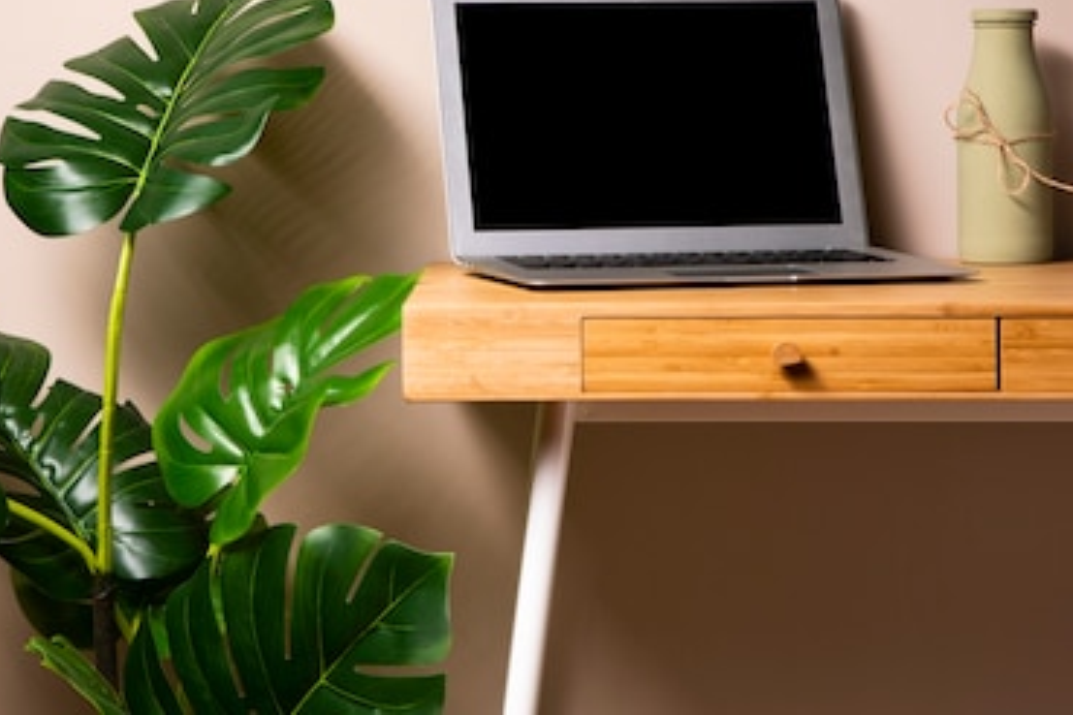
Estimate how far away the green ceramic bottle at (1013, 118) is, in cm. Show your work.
Edge pixels: (991, 9), (1010, 264)
Physical size ≈ 25.2 cm
Size in the image = √((1010 - 991)² + (264 - 9)²) = 256 px
Focal length ≈ 1880 px
Distance from the camera = focal length · physical size / size in the image = 1880 · 25.2 / 256 = 185.1 cm
